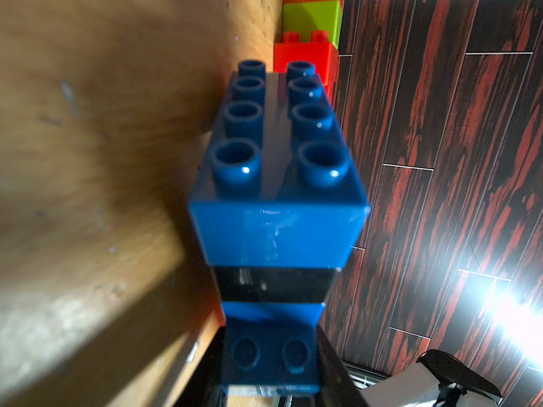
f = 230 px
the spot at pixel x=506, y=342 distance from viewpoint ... 23.4in.
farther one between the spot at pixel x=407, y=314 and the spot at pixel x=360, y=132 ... The spot at pixel x=407, y=314.
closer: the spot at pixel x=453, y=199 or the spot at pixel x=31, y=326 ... The spot at pixel x=31, y=326.
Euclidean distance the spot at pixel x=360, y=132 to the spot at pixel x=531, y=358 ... 27.0in.
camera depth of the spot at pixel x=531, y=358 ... 23.2in.
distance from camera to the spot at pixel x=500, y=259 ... 21.7in.
